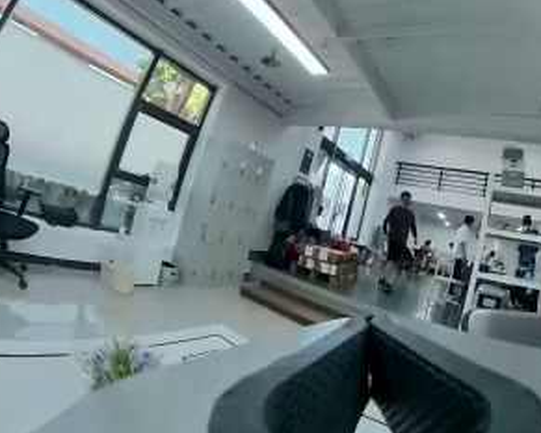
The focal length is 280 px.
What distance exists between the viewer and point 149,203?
292.9cm

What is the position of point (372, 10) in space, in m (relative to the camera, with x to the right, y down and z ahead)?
(0.720, -1.648, 1.766)

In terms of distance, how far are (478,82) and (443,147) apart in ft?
8.44

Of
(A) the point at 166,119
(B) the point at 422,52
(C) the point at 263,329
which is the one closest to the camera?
(B) the point at 422,52

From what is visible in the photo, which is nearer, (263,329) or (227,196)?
(263,329)

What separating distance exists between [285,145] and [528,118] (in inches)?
139.31

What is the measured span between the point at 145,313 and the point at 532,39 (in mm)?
3855

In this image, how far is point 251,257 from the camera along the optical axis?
4.32 m

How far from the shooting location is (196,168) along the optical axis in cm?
356.4

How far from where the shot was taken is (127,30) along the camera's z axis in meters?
2.77

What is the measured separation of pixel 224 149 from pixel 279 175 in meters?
1.44

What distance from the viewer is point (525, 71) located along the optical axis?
5.146 feet

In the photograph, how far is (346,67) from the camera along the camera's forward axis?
278.4cm

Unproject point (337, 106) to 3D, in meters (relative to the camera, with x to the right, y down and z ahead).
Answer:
(0.897, -1.560, 3.717)

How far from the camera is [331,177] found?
4.84 m

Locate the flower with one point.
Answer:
(116, 359)

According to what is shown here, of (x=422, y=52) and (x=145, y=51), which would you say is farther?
(x=145, y=51)

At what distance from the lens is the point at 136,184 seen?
3383mm
